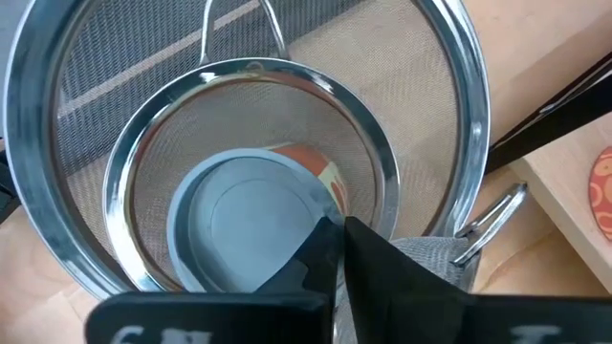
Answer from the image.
So how far away from us is the can near (243,225) in this picture? No need to be exact.
=> 118 millimeters.
Between pixel (373,48) and the can near (243,225), what's the distance? No need to be exact.
=> 141 millimeters.
How far is pixel (473,297) located from pixel (371,93)? No need to be exact.
=> 168 millimeters.
Can you estimate how far pixel (485,48) is from pixel (403,56)? No need to be exact.
=> 58 millimeters.
